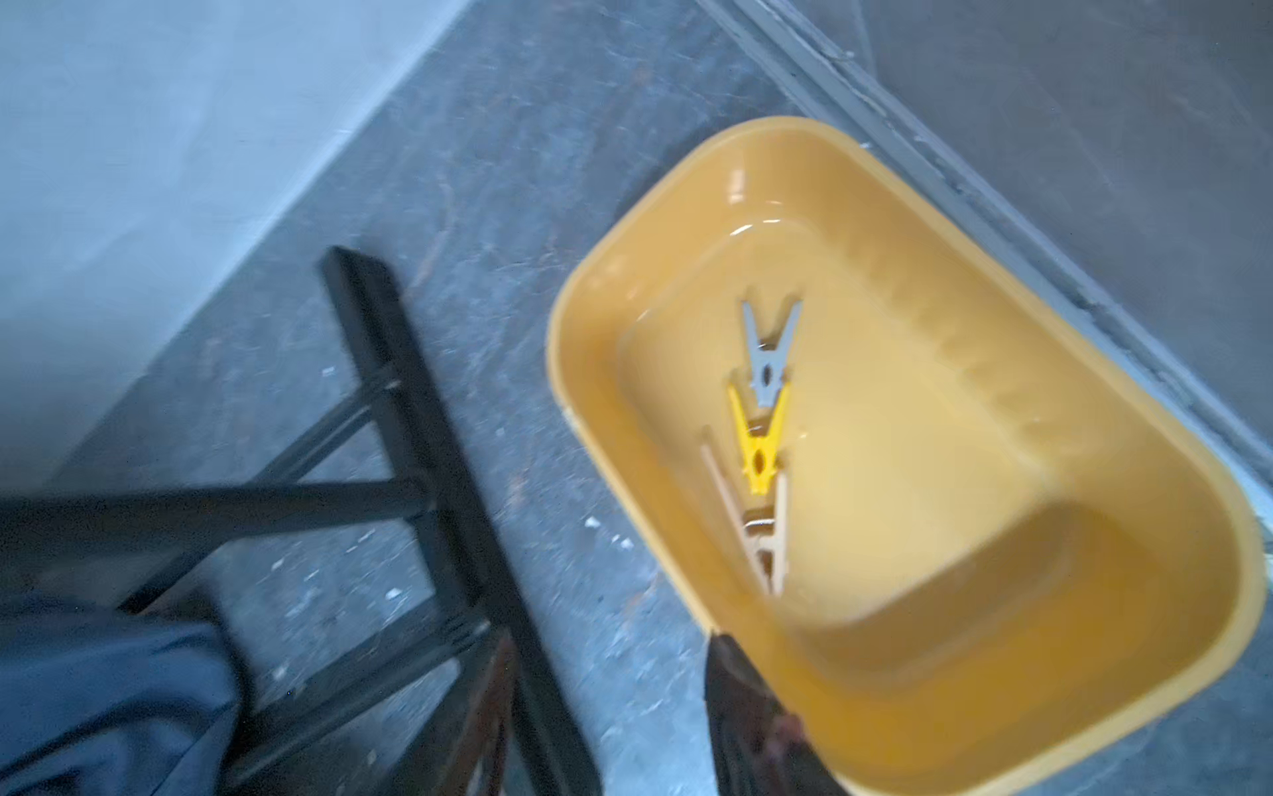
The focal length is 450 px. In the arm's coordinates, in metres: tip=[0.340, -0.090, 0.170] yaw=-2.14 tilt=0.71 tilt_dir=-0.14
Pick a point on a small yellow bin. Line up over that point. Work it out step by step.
Small yellow bin: at (965, 330)
Going straight down, the gripper lands at: (703, 561)
Gap right in the picture ≈ 0.115 m
Gap up in the picture ≈ 0.095 m
Picture right, in the arm's axes = (cos(yaw), sin(yaw)) = (cos(-2.14), sin(-2.14)) = (-0.539, -0.842)
Picture up, in the arm's axes = (-sin(yaw), cos(yaw)) = (0.842, -0.539)
Move = gap right × picture right + gap up × picture up = 0.115 × (-0.539, -0.842) + 0.095 × (0.842, -0.539) = (0.018, -0.148) m
New position = tip + move = (0.340, -0.090) + (0.018, -0.148) = (0.358, -0.238) m
Distance to move = √(0.018² + (-0.148)²) = 0.149 m
Lined up already (within 0.02 m)? 0.149 ≥ 0.02, so no
